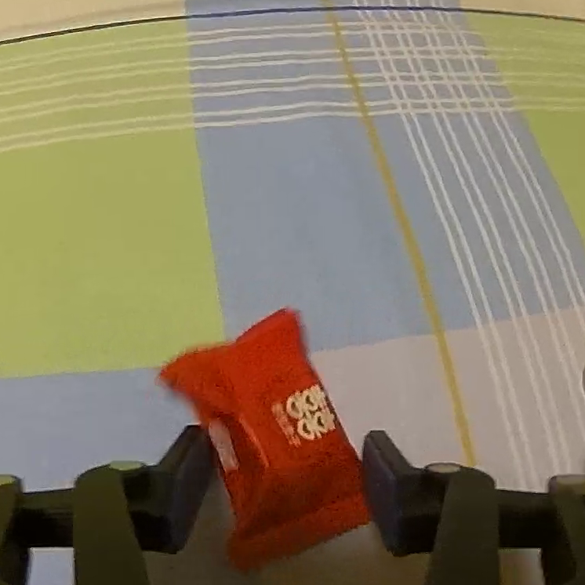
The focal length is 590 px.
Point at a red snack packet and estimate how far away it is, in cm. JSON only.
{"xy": [288, 458], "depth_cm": 14.5}
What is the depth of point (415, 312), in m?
0.196
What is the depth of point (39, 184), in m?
0.206
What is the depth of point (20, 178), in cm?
20.7
